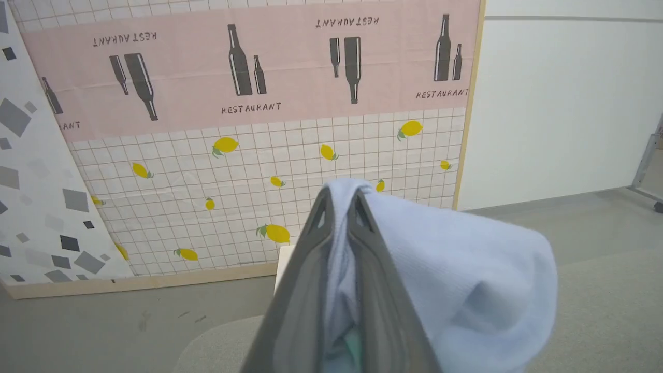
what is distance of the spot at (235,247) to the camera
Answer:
The camera is 931 mm from the spot at (235,247).
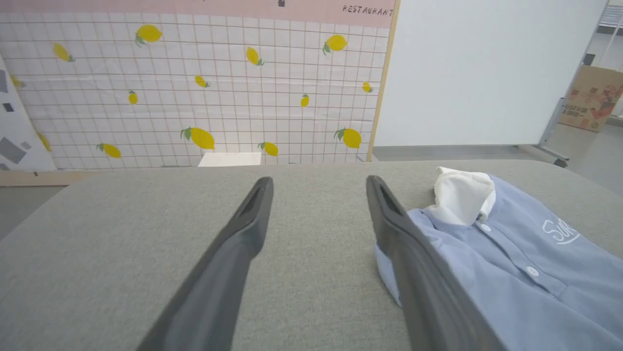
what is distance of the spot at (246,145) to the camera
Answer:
The camera is 930 mm from the spot at (246,145).
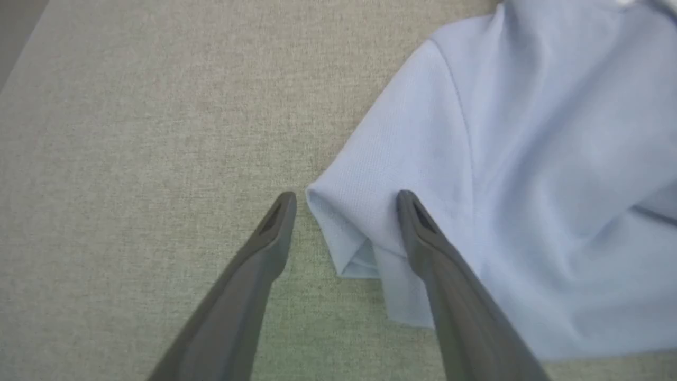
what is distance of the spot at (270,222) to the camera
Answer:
The camera is 92 mm from the spot at (270,222).
